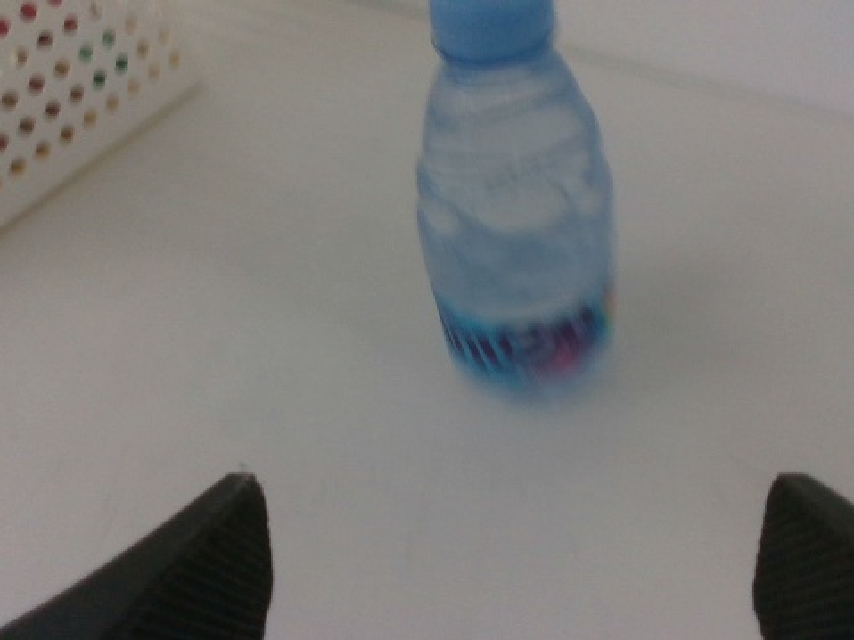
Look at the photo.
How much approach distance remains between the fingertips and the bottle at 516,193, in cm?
13.8
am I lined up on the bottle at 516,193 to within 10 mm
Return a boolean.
false
